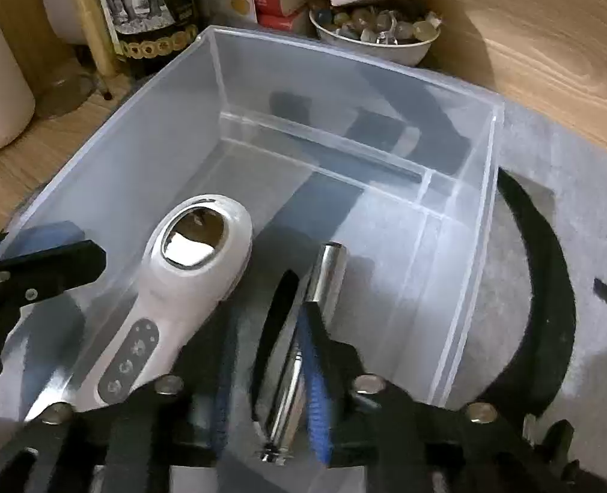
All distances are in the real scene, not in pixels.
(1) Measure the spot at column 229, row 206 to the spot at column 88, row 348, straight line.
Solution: 0.104 m
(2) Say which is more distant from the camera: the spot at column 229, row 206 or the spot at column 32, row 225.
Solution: the spot at column 229, row 206
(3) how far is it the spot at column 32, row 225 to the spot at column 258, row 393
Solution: 0.120 m
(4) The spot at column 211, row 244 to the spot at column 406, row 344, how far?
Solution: 0.102 m
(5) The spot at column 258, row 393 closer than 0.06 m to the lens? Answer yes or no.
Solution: no
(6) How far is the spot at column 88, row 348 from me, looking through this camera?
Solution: 0.161 m
